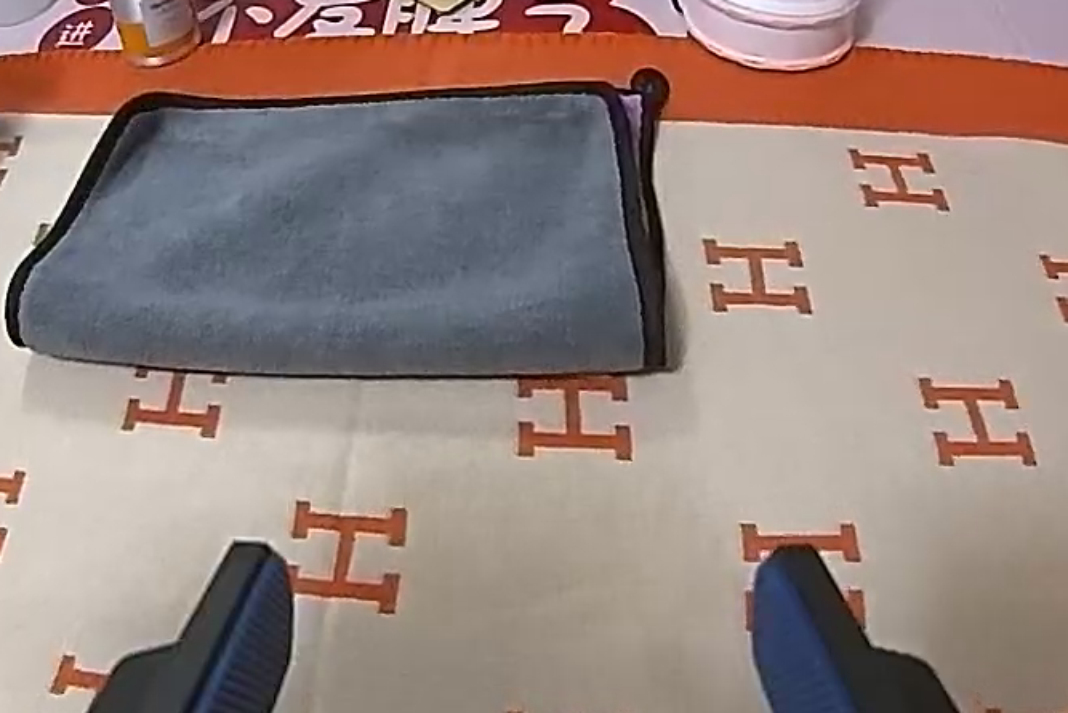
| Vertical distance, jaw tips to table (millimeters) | 213 |
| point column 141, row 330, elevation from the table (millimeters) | 21 |
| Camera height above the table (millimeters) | 335 |
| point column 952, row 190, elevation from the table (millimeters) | 0 |
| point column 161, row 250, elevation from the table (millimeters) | 17 |
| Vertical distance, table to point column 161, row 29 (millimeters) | 26 |
